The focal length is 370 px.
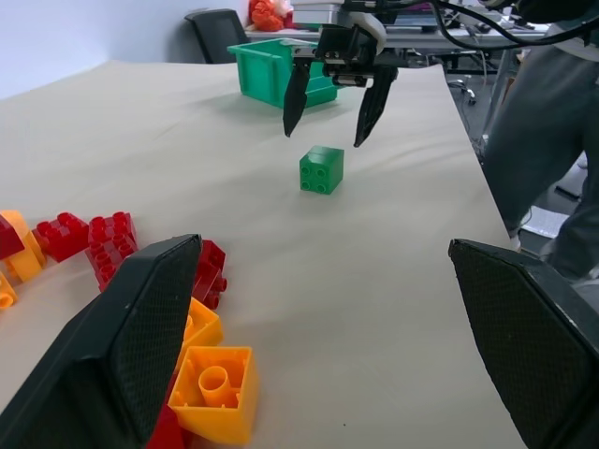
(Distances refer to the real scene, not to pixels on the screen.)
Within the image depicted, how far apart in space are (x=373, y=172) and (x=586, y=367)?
352mm

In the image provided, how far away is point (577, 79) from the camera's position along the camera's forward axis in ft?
2.320

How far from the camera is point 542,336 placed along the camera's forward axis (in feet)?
0.216

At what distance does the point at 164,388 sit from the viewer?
0.250ft

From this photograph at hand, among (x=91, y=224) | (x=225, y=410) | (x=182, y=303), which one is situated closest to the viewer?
(x=182, y=303)

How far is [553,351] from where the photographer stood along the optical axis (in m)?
0.063

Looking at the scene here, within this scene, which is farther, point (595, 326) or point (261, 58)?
point (261, 58)

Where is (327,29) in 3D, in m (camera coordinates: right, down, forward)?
(0.024, -0.171, 0.317)

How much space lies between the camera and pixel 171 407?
6.06 inches

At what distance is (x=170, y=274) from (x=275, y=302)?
17.0 centimetres

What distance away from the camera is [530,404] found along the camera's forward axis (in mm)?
69

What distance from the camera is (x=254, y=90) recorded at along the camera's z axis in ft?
1.984

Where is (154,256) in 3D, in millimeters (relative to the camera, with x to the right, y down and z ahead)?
(-30, 6, 76)

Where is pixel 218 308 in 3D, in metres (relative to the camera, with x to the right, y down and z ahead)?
(-0.053, 0.054, 0.241)

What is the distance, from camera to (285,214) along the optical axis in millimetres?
334

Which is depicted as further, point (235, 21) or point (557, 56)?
point (235, 21)

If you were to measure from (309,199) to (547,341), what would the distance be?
29.5cm

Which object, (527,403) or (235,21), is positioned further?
(235,21)

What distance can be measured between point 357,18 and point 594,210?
0.836 m

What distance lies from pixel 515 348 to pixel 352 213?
10.32 inches

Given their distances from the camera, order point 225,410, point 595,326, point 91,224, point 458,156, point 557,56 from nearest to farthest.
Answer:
point 595,326 < point 225,410 < point 91,224 < point 458,156 < point 557,56

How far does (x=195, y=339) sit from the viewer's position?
0.183m

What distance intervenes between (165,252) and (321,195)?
0.936 feet
